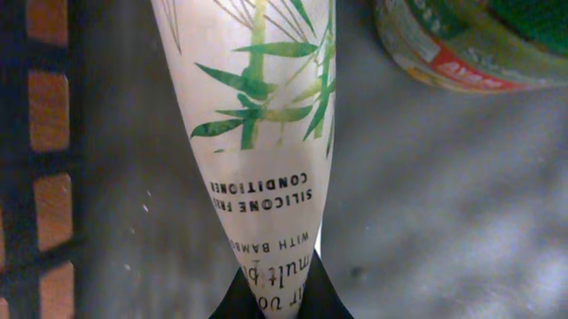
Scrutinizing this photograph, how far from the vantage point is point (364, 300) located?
0.416ft

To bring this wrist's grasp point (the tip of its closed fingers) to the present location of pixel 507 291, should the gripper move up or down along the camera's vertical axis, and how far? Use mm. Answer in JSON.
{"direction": "down", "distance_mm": 21}

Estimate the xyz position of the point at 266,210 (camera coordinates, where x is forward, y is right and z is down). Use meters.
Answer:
(0.061, -0.004, 0.011)

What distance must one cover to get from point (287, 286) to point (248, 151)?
3.1 cm

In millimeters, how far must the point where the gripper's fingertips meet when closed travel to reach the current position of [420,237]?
62

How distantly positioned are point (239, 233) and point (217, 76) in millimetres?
33

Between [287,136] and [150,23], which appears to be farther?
[150,23]

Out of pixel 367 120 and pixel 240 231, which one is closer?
pixel 240 231

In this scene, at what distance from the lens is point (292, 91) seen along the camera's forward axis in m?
0.06

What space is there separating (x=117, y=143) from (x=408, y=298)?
0.15 meters

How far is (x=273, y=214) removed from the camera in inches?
2.40

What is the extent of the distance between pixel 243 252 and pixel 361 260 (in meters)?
0.08

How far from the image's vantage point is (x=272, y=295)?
0.06 meters

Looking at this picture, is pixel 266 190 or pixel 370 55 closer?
pixel 266 190

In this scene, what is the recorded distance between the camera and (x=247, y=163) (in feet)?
0.20

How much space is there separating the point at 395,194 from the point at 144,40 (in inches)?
4.91

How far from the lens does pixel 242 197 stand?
0.06m

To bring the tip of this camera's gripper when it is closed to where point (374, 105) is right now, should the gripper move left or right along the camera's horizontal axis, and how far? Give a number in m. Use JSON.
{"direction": "right", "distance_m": 0.037}

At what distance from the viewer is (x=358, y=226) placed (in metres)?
0.12

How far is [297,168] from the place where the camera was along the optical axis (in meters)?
0.06

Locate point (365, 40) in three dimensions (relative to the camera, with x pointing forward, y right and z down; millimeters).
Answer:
(111, 31, -46)

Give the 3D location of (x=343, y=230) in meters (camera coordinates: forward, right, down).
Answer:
(0.123, 0.025, 0.030)

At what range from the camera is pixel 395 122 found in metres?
0.11

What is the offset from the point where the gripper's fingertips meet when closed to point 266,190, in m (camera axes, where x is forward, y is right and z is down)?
(-0.035, -0.003, -0.027)
